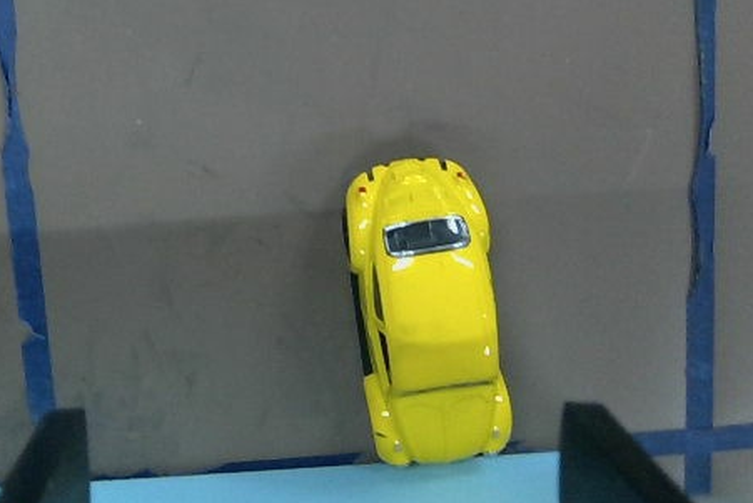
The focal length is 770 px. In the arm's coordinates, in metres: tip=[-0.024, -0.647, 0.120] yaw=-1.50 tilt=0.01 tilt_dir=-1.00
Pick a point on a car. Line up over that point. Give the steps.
Car: at (416, 219)
Spot straight below the gripper: (293, 280)
Gap right in the picture ≈ 0.038 m
Gap up in the picture ≈ 0.026 m
Picture right, in the arm's axes = (cos(yaw), sin(yaw)) = (cos(-1.50), sin(-1.50)) = (0.071, -0.997)
Picture up, in the arm's axes = (-sin(yaw), cos(yaw)) = (0.997, 0.071)
Move = gap right × picture right + gap up × picture up = 0.038 × (0.071, -0.997) + 0.026 × (0.997, 0.071) = (0.029, -0.036) m
Goal = tip + move = (-0.024, -0.647) + (0.029, -0.036) = (0.005, -0.683) m
Length of the move = √(0.029² + (-0.036)²) = 0.046 m
Lined up before moving (within 0.02 m)? 0.046 ≥ 0.02, so no
